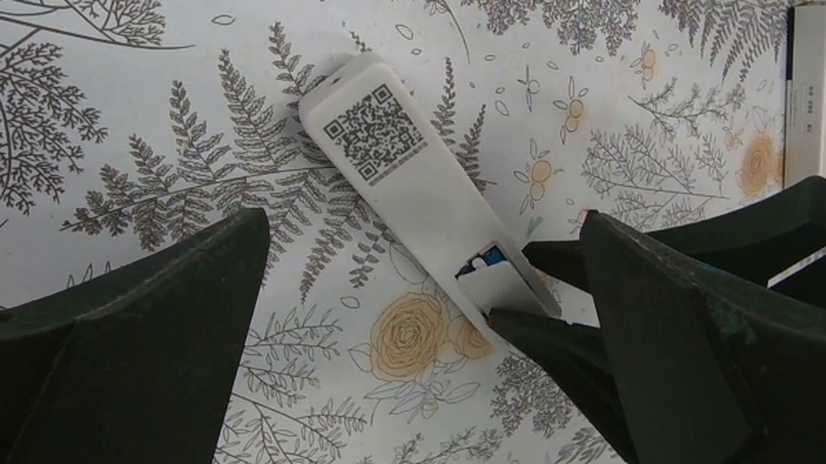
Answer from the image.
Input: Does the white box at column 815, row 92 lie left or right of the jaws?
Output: Right
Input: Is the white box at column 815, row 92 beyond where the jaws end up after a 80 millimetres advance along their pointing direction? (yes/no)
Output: Yes
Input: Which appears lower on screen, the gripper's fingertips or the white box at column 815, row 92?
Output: The gripper's fingertips
